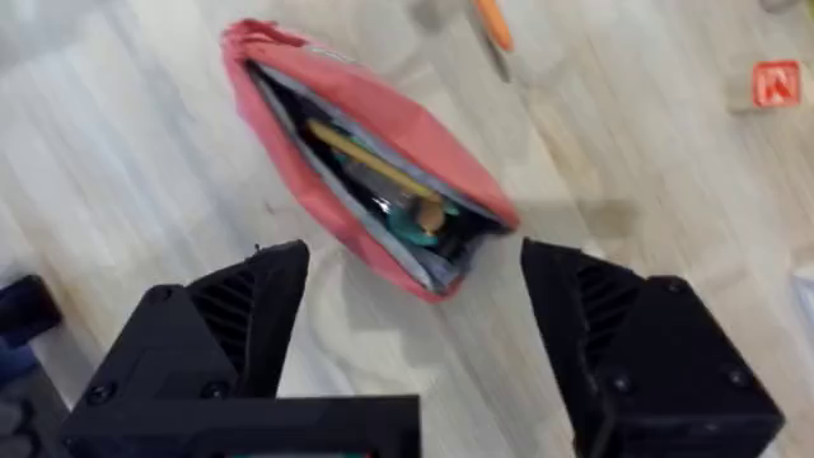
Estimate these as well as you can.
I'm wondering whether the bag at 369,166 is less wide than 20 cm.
yes

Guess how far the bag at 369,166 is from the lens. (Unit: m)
0.327 m or so.

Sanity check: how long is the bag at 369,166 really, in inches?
8.4 in or so.

